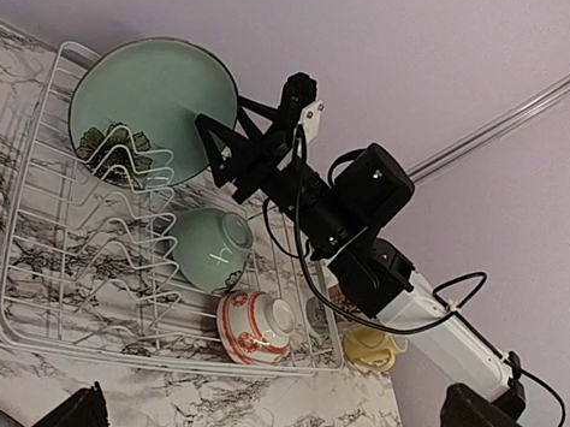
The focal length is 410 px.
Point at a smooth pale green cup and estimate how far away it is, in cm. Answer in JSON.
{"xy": [211, 253], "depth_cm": 46.6}
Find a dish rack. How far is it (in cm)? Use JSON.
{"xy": [94, 289], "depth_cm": 39.3}
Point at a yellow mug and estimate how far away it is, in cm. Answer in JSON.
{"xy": [372, 349], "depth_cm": 63.3}
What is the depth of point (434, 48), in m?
0.652
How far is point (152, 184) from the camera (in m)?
0.513
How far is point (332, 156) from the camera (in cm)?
86.9
